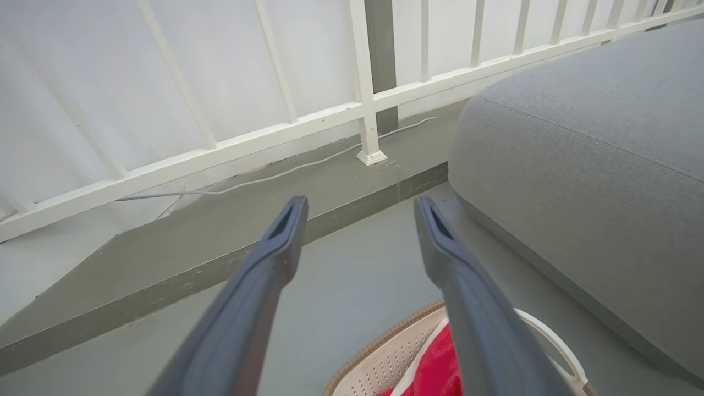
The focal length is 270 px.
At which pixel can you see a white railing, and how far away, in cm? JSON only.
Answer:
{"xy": [263, 135], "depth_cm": 63.4}

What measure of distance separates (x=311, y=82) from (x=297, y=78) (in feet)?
0.153

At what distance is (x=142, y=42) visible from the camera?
63.9 cm

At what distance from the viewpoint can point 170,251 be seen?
63.3 centimetres

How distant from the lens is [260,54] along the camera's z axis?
76.9 centimetres

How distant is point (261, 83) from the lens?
813 mm

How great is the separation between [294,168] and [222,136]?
24.8cm

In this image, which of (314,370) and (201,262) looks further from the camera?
(201,262)

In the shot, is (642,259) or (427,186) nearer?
(642,259)

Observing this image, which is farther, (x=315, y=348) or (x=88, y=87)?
(x=88, y=87)

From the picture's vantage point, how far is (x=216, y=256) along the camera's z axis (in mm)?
597

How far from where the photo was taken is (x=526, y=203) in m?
0.438

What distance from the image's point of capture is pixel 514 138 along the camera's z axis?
0.431 metres

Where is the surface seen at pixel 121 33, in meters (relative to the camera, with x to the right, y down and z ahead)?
(-0.547, -0.370, 0.616)

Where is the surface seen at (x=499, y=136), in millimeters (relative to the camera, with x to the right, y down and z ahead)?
(255, -88, 455)

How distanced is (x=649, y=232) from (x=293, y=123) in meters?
0.646

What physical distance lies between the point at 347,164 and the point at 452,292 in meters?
0.753

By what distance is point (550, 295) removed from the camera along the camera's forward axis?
0.500 metres
